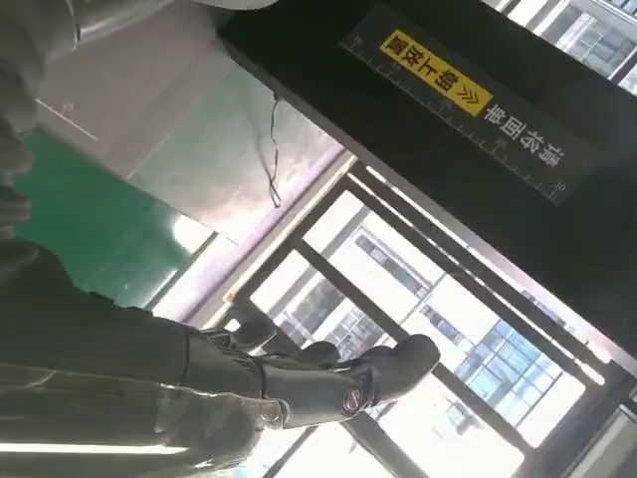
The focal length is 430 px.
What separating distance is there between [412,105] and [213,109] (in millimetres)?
221

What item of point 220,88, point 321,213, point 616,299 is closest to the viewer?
point 616,299

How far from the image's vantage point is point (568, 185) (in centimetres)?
28.7

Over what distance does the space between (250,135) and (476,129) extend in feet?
1.03

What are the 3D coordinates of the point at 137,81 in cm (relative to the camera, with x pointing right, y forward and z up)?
(-14.1, 33.9, 12.4)

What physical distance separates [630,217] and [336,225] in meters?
2.68

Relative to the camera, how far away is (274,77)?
1.147 ft

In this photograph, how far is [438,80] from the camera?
1.044 feet

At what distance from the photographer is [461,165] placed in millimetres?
303

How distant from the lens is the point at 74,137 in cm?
33.2

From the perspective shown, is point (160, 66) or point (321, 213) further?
point (321, 213)

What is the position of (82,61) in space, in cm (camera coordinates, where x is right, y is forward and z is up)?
(-15.8, 28.9, 11.9)

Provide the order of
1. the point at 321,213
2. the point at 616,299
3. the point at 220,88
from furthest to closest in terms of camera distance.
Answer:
the point at 321,213, the point at 220,88, the point at 616,299

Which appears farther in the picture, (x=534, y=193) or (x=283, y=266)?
(x=283, y=266)

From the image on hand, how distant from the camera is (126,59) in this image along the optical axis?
0.32 meters

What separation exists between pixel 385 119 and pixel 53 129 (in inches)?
9.50

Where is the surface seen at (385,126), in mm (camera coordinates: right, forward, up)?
(50, 319, 83)

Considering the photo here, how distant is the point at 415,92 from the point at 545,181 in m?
0.11

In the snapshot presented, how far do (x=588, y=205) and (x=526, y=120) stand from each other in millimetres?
72

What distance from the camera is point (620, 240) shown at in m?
0.27

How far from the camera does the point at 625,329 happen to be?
26.5 centimetres

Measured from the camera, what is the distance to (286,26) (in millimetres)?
353

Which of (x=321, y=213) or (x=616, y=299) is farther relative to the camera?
(x=321, y=213)
